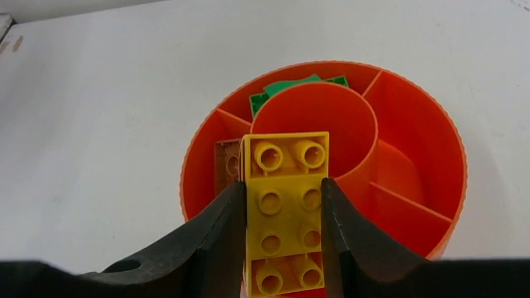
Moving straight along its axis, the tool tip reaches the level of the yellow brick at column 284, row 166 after 0.6 cm.
